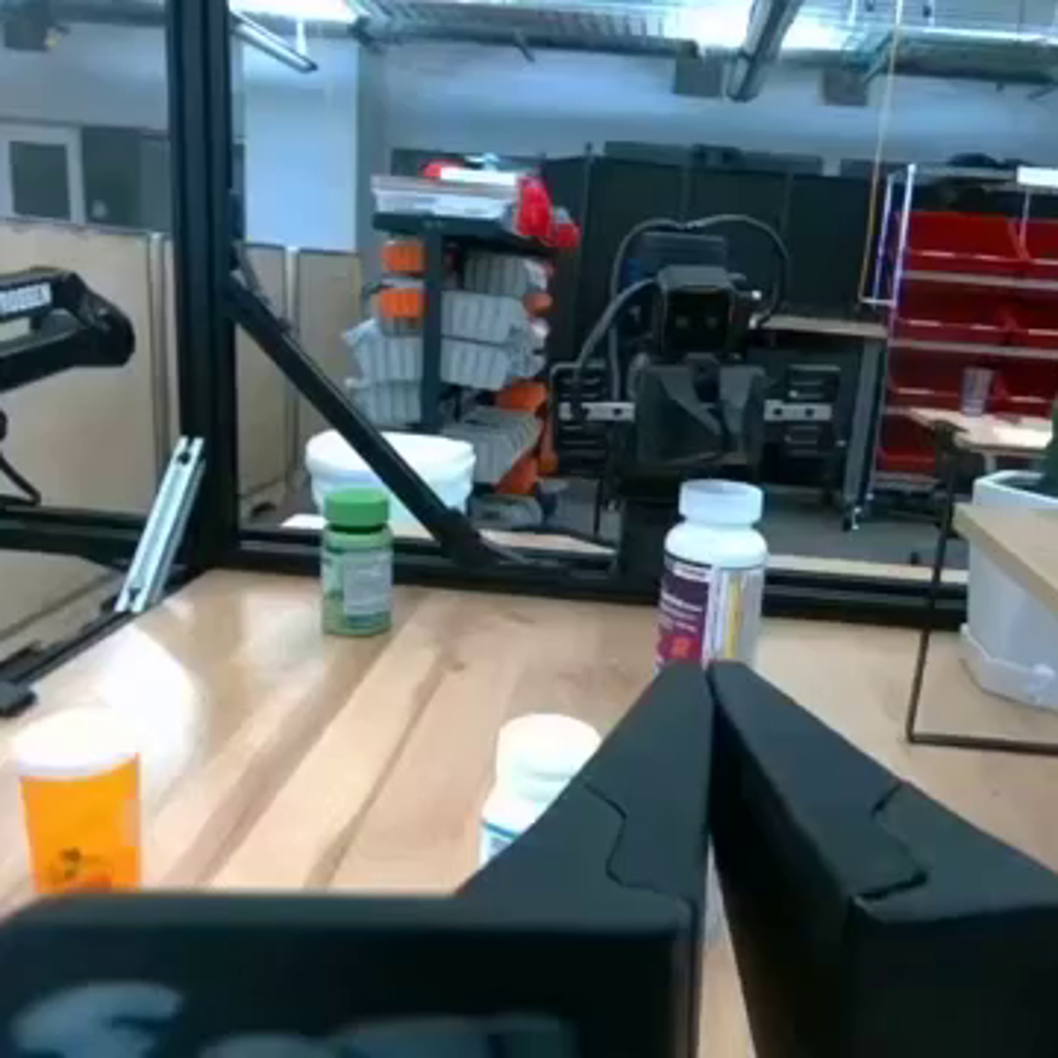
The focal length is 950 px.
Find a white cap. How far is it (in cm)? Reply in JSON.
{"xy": [712, 501], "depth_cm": 59.4}
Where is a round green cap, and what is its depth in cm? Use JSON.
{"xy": [354, 504], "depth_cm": 64.6}
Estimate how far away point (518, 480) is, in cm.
343.0
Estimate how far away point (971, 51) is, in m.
4.597
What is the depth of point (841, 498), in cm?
474.0
